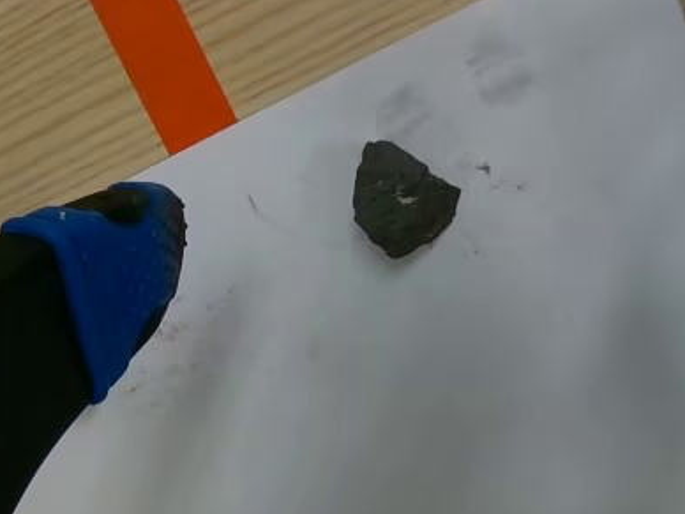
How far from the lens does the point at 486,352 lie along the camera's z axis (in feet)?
0.61

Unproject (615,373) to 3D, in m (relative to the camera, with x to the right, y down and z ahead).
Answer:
(0.074, 0.031, 0.186)

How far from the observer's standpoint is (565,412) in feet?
0.62

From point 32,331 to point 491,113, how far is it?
0.402 feet

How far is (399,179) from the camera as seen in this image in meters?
0.16

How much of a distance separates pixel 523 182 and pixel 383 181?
0.131 ft

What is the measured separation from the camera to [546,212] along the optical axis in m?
0.18

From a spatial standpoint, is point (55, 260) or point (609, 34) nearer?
point (55, 260)

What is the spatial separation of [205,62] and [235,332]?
7.0 cm

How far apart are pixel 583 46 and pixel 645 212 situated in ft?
0.15

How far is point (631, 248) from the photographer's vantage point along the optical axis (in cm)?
17.8

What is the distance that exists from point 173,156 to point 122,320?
0.08 m

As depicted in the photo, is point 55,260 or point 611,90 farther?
point 611,90

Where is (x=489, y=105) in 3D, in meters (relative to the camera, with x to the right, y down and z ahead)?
(0.037, -0.038, 0.171)

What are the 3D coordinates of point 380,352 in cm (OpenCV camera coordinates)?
(1.0, 2.5, 18.7)

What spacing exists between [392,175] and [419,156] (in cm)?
1.8

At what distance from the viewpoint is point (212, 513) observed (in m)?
0.20

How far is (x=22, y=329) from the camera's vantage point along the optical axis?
83 mm

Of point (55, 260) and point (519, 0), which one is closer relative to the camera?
point (55, 260)

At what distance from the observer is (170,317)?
0.615 ft

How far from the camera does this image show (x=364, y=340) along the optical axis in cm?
18.7
